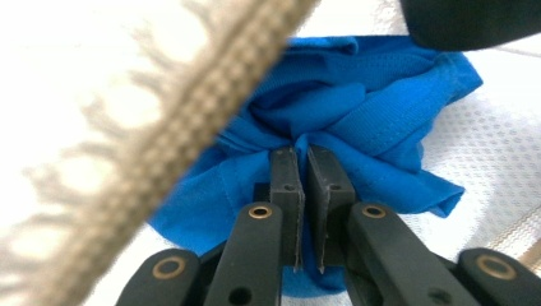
Estimate depth: the point at column 401, row 157. Measure in cm. Return JSON.
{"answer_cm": 9.7}
Estimate depth: the point at column 500, row 260. Measure in cm. Return JSON.
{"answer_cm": 5.4}
Estimate depth: the point at column 459, row 87. Measure in cm. Return JSON.
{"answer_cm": 10.0}
Estimate depth: the point at column 433, row 101. Measure in cm. Return JSON.
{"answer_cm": 9.3}
Estimate depth: the point at column 214, row 182. Measure in cm. Return JSON.
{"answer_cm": 9.5}
Estimate depth: the point at column 451, row 175. Measure in cm. Return JSON.
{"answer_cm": 12.0}
Camera distance of the point at column 300, row 167? Measure in cm. Return JSON.
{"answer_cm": 9.6}
